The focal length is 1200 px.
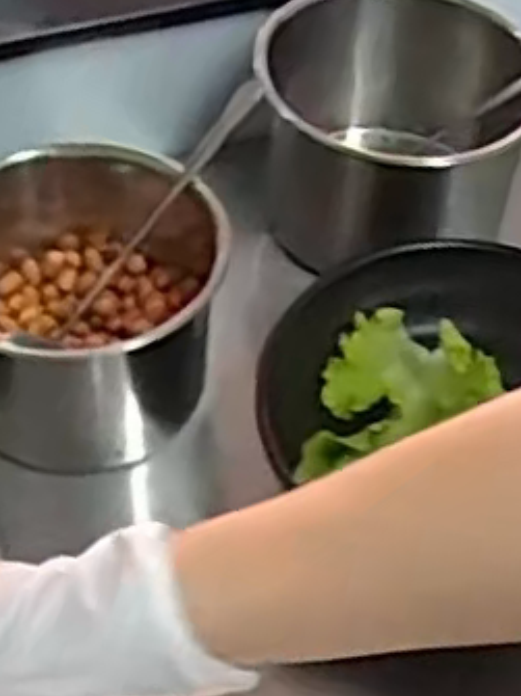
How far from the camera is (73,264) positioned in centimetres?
61.9

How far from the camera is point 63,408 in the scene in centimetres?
58.7

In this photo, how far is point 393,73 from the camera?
0.704 meters

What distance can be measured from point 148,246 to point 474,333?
0.173 meters

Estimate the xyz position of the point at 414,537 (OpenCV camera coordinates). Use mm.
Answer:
(43, 53, 340)

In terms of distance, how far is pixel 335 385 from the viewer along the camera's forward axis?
0.546m

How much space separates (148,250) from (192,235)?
2.5cm

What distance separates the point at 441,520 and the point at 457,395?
19.4 centimetres

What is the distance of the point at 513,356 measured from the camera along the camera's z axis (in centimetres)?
59.3

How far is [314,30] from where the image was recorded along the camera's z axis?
0.682 metres

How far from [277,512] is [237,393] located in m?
0.332

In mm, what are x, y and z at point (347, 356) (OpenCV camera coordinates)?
(40, 4, 549)

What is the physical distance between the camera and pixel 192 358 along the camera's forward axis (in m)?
0.609

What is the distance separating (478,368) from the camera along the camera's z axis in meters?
0.519

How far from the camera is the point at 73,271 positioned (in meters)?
0.619

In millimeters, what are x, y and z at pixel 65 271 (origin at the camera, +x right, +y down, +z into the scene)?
(-98, -39, 618)

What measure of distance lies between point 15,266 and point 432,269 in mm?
209
